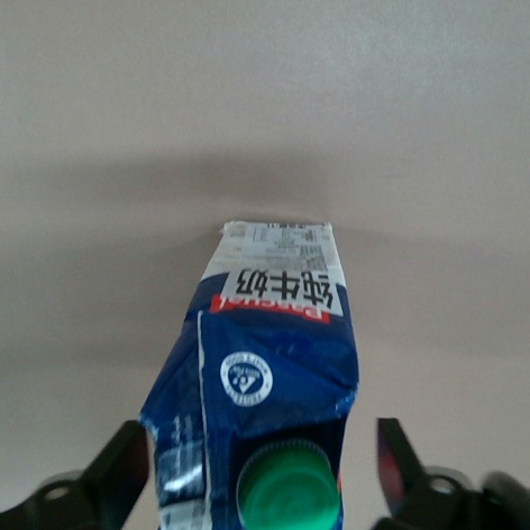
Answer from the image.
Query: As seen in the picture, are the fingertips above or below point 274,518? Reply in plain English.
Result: In the picture, the fingertips are above point 274,518.
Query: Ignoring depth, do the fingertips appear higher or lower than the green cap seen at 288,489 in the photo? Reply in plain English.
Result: In the photo, the fingertips appear higher than the green cap seen at 288,489.
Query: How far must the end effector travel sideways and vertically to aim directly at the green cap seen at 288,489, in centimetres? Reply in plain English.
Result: Relative to where the gripper currently aims, the green cap seen at 288,489 lies 1.0 centimeters right and 0.1 centimeters down.
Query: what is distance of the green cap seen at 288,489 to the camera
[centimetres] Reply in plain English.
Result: From the viewpoint of this photo, the green cap seen at 288,489 is 12.8 centimeters away.
